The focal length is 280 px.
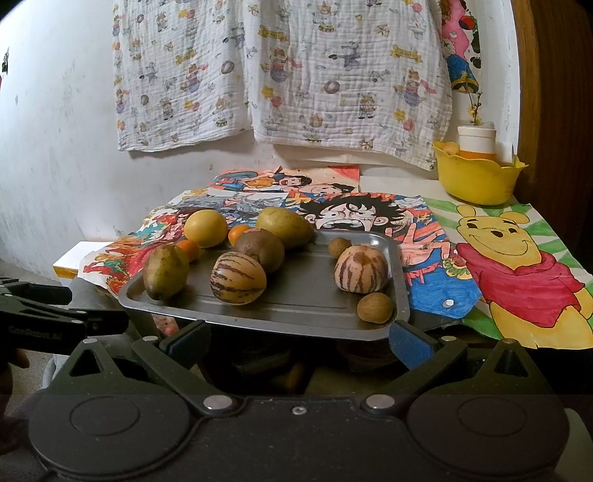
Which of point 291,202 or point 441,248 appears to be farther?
point 291,202

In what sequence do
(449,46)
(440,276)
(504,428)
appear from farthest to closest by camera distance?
(449,46) > (440,276) > (504,428)

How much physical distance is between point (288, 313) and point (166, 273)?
0.13 m

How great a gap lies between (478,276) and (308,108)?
0.51 metres

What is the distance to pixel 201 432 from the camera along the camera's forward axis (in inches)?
1.74

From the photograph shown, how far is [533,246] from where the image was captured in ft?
1.05

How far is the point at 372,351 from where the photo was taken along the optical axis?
0.20 metres

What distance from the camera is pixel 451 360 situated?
71 mm

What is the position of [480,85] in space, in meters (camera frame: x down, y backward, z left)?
(-0.398, -0.457, -0.423)

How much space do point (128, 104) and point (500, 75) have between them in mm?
1052

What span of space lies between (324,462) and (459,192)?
552 mm

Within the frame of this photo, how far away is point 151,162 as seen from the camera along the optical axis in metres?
0.78

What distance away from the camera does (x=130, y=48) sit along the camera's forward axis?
21.86 inches

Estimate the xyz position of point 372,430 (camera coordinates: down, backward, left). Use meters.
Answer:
(0.035, -0.046, -0.014)

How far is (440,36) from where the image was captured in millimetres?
416

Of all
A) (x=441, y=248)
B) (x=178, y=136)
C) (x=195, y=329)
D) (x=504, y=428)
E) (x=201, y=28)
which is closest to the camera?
(x=504, y=428)

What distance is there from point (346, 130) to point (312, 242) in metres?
0.35

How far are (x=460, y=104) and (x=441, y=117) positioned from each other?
72 millimetres

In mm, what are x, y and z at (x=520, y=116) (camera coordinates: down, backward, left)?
(-309, -411, -490)

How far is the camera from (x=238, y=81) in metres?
0.58

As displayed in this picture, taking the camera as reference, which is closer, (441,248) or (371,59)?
(441,248)

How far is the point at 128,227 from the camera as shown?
0.95 metres

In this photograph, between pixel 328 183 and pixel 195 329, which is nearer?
pixel 195 329
